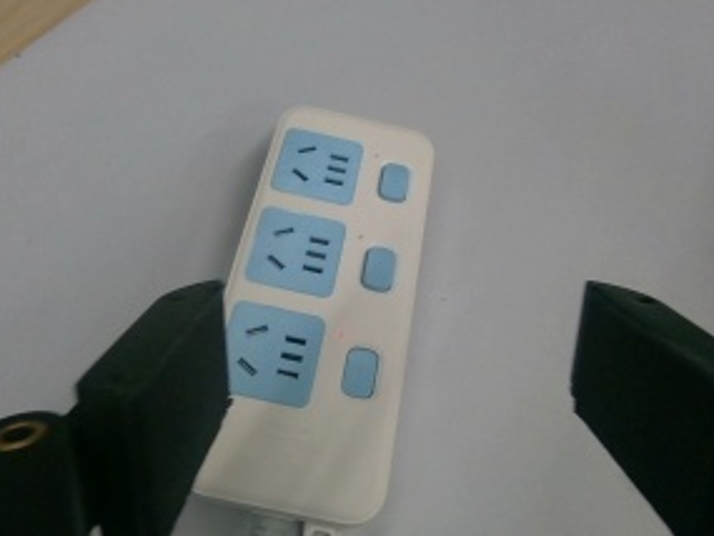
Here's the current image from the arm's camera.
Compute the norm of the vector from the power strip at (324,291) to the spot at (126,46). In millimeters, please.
Estimated: 181 mm.
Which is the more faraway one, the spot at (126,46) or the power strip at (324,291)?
The spot at (126,46) is further away.
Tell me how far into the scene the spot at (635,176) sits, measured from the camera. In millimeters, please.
The camera is 291 mm from the spot at (635,176).
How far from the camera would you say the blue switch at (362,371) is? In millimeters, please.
It's about 193 mm away.
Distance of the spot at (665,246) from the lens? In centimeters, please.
Depth: 27.3 cm.
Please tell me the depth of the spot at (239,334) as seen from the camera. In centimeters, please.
Roughly 19.3 cm from the viewpoint.
